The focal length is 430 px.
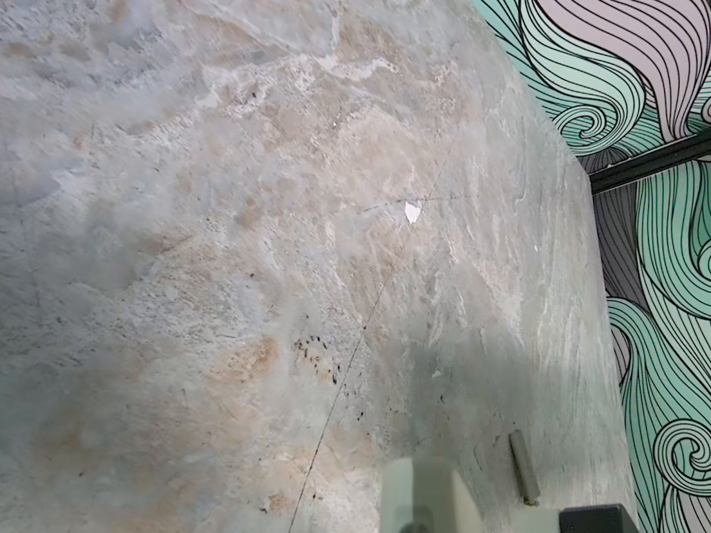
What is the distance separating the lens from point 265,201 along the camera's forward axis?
0.233 metres

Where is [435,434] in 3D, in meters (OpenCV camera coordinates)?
(0.054, 0.106, 0.281)

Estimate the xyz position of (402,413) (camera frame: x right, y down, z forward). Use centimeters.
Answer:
(3.0, 8.6, 26.4)

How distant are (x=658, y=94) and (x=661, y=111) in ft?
0.145

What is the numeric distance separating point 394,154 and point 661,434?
0.682m

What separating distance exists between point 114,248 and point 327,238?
0.106 metres

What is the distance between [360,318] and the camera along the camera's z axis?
25.9cm

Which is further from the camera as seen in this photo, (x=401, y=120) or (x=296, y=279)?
(x=401, y=120)

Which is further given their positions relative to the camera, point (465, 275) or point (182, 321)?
point (465, 275)

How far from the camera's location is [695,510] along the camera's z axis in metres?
0.585

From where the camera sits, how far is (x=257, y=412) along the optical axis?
7.85 inches

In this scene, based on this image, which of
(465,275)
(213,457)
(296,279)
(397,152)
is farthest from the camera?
(465,275)

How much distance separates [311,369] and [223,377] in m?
0.046

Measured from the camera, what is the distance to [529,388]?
15.74 inches

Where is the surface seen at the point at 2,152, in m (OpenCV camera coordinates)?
(-0.110, -0.033, 0.165)

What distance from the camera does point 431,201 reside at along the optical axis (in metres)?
0.347

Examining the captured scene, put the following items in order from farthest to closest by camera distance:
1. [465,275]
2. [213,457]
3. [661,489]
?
[661,489], [465,275], [213,457]

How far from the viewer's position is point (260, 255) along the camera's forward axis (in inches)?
8.75

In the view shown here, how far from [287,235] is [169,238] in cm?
5.9

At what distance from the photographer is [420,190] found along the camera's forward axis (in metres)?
0.339

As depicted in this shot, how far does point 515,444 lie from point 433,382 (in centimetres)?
12.4

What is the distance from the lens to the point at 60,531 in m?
0.145

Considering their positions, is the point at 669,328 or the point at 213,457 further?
the point at 669,328
